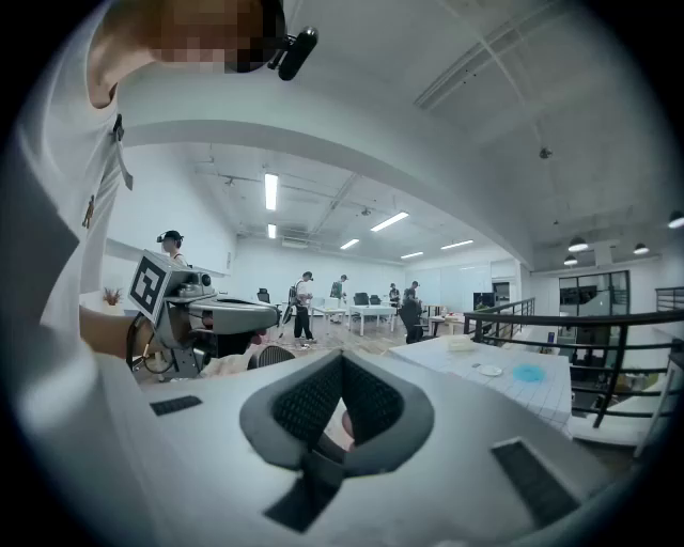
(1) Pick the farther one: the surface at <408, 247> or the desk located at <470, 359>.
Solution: the surface at <408, 247>
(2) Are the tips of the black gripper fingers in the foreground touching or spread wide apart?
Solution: The gripper is closed, with its finger tips together.
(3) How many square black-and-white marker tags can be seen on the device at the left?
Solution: There is one black-and-white marker tag.
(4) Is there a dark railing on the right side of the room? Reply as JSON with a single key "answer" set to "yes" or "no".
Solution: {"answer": "yes"}
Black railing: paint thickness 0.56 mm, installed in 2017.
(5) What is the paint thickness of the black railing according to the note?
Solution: The railing's paint thickness is 0.56 mm.
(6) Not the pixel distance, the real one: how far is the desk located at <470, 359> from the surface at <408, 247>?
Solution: It's about 6.05 meters.
